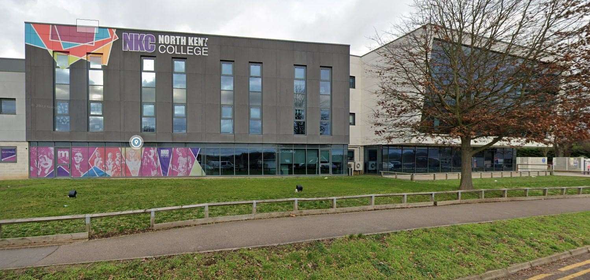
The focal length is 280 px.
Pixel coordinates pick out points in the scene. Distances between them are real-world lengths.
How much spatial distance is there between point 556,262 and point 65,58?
30.0 meters

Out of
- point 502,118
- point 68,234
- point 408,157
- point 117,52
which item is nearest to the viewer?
point 68,234

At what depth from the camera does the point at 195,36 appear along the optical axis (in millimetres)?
23094

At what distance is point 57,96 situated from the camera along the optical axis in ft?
70.7

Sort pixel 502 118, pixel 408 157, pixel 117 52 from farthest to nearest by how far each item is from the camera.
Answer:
pixel 408 157
pixel 117 52
pixel 502 118

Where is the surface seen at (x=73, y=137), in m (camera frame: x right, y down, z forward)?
(-17.13, -0.23, 21.45)

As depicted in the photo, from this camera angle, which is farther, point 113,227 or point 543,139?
point 543,139

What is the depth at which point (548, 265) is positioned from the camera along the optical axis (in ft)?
21.1

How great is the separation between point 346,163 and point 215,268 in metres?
21.8

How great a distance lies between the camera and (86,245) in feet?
20.8

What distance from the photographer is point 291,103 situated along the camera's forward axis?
24.7m

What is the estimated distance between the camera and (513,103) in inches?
506

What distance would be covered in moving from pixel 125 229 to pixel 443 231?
8732 mm

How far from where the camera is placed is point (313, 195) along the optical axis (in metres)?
12.8

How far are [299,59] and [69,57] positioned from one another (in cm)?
1840

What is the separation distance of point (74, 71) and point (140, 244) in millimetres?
21989

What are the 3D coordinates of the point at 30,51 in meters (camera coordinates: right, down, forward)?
(-20.21, -6.74, 21.14)

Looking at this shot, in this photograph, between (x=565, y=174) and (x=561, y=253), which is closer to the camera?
(x=561, y=253)

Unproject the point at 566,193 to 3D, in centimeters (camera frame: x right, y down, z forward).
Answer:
(1524, 301, 1553)

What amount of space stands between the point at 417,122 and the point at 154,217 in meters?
13.1

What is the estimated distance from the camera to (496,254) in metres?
6.57

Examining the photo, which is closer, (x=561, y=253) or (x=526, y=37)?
(x=561, y=253)

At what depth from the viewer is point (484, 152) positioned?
31578 millimetres
